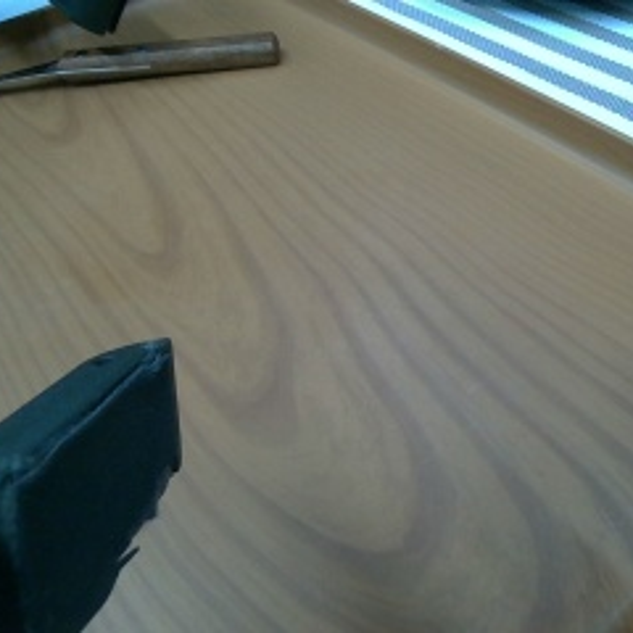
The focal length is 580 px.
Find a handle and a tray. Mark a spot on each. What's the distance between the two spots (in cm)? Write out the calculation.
Handle: pixel (236, 51), depth: about 26.1 cm
Tray: pixel (460, 294), depth: about 17.0 cm
Offset across the image: about 14.6 cm
Depth offset = 26.1 - 17.0 = 9.1 cm
Total distance = sqrt(offset across the image^2 + depth offset^2) = sqrt(14.6^2 + 9.1^2) = 17.2 cm
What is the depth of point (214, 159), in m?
0.22
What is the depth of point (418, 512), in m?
0.13
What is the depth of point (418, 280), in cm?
17.5
